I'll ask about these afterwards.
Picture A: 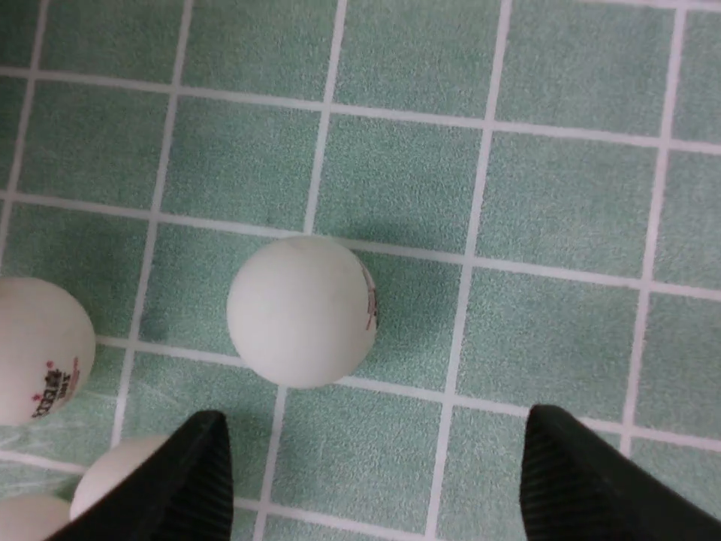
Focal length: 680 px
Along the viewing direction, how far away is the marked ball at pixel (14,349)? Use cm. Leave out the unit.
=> 17.1
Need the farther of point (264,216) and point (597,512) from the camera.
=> point (264,216)
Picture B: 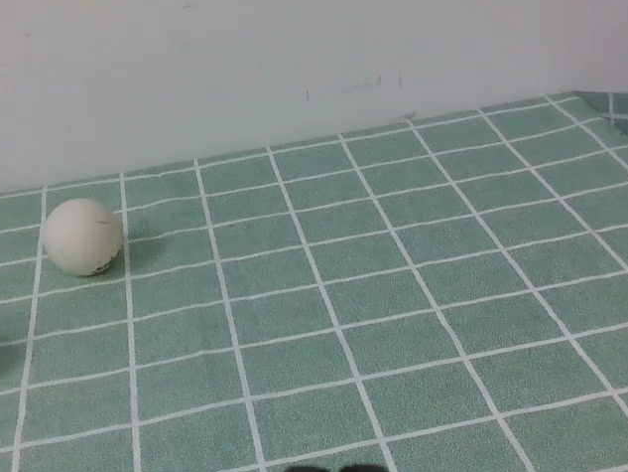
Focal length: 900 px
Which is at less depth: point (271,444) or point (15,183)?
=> point (271,444)
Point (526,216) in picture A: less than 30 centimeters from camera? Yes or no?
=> Yes
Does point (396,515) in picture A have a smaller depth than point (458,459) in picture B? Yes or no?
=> Yes
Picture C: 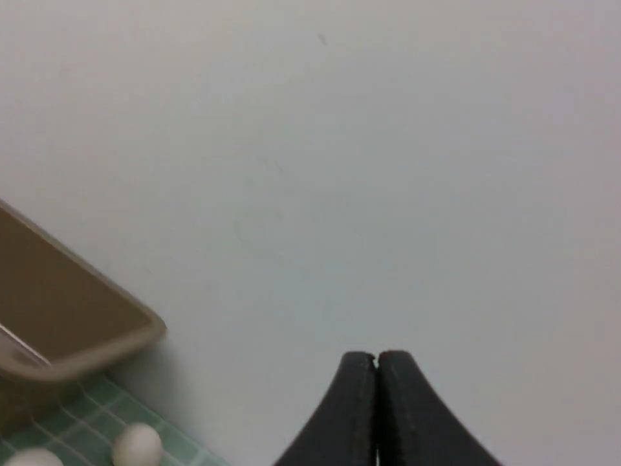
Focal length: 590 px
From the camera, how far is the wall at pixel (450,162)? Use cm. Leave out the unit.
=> 54.0
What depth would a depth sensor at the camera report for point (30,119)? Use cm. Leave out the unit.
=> 61.5
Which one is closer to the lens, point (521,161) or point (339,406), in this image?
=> point (339,406)
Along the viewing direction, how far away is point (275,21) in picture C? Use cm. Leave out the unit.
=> 56.0
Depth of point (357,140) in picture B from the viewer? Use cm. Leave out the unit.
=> 59.6
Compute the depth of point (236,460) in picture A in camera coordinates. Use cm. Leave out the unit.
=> 19.8
